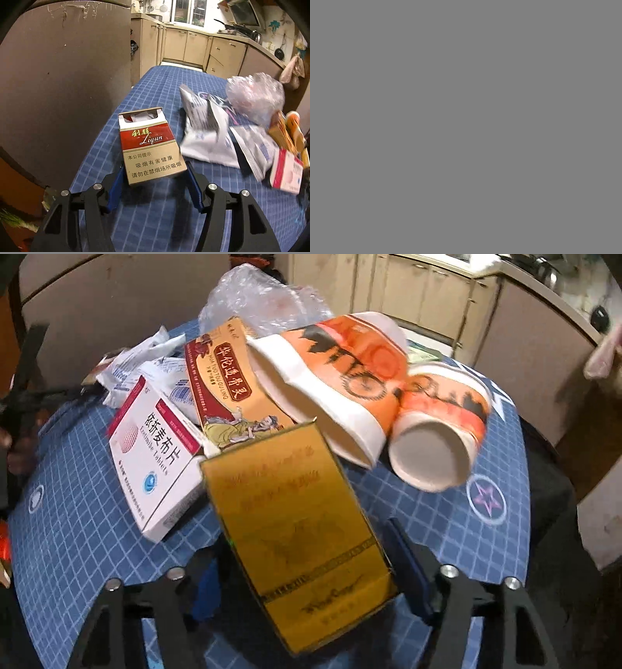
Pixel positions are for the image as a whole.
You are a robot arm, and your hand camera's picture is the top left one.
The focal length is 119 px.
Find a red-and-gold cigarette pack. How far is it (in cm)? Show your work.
Location: (150, 145)
Edges: (121, 150), (174, 136)
Apparent span = sqrt((174 - 121)**2 + (150 - 136)**2) = 55 px
Real span ~ 5.3 cm
Distance = focal length * real span / apparent span = 119 * 5.3 / 55 = 11.5 cm
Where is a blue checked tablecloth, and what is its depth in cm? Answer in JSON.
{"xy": [155, 216], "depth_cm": 9.2}
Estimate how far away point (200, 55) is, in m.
1.795
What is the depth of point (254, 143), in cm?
11.7
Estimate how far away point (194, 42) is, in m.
1.627
